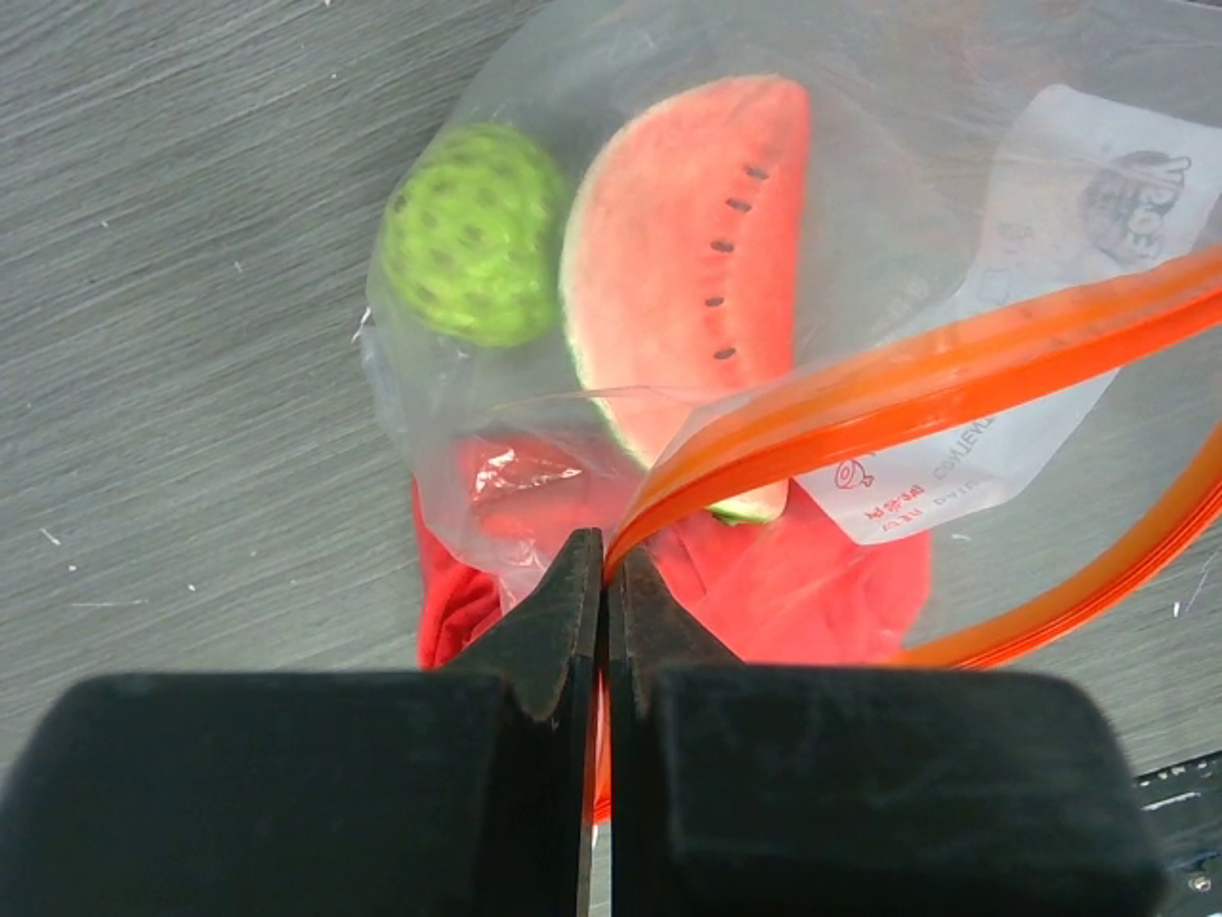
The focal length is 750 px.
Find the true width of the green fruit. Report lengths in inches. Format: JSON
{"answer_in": 2.4}
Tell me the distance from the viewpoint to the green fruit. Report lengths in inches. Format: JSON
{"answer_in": 9.9}
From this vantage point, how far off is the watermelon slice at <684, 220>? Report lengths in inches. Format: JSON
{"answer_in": 9.6}
